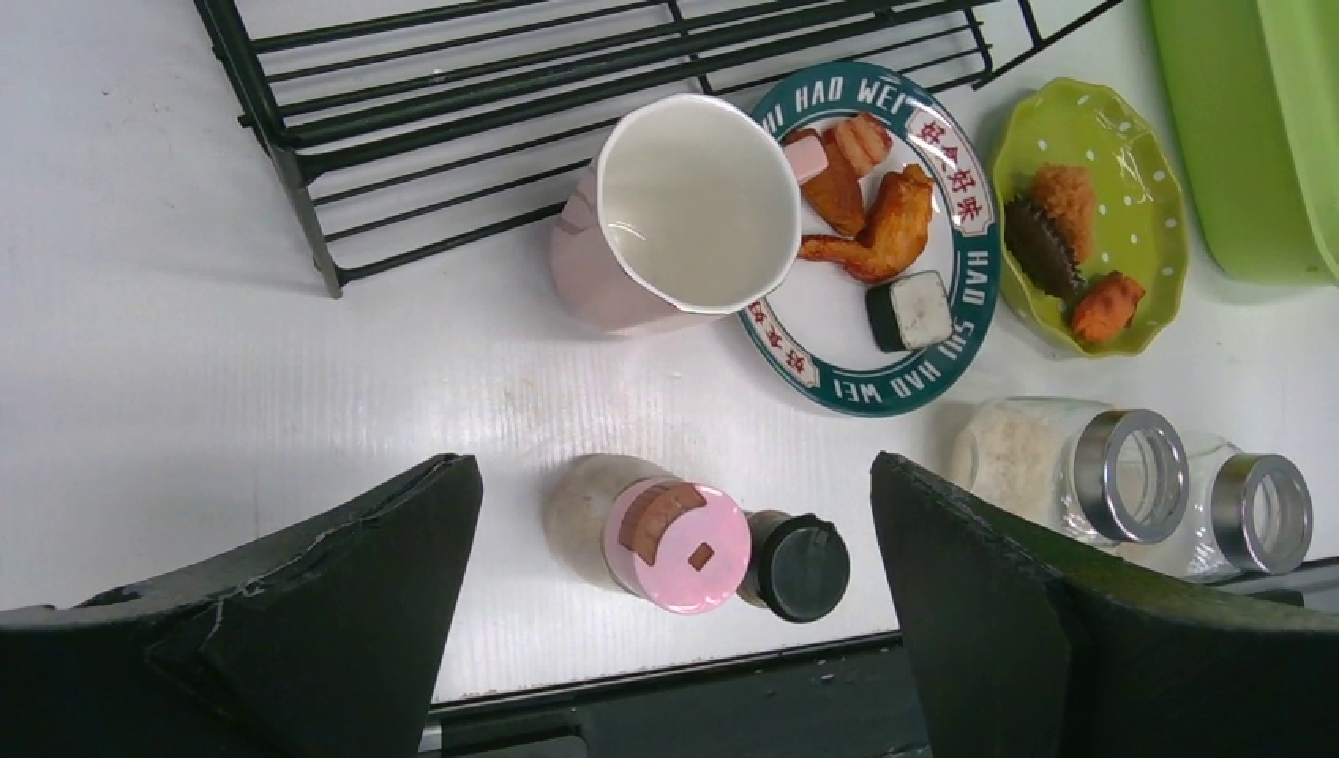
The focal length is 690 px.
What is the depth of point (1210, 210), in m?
0.531
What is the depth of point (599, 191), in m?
0.232
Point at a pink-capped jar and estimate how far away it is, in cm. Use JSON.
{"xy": [643, 529], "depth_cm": 24.2}
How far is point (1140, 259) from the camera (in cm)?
50.4
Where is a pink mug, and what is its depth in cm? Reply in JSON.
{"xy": [676, 232], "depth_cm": 32.3}
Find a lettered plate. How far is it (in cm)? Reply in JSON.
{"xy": [806, 322], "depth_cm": 38.9}
